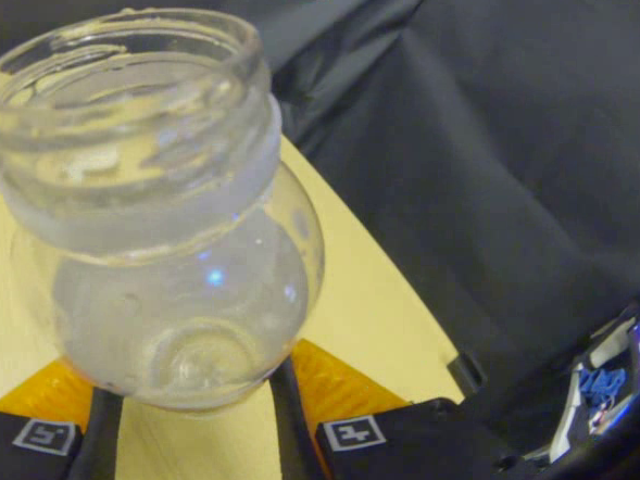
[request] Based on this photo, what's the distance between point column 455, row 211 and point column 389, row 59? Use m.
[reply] 0.537 meters
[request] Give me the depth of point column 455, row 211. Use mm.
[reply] 965 millimeters
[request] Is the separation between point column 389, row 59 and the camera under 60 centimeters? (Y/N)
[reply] N
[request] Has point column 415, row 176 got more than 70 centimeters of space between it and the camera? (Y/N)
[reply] Y
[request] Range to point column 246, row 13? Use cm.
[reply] 63.6 centimeters
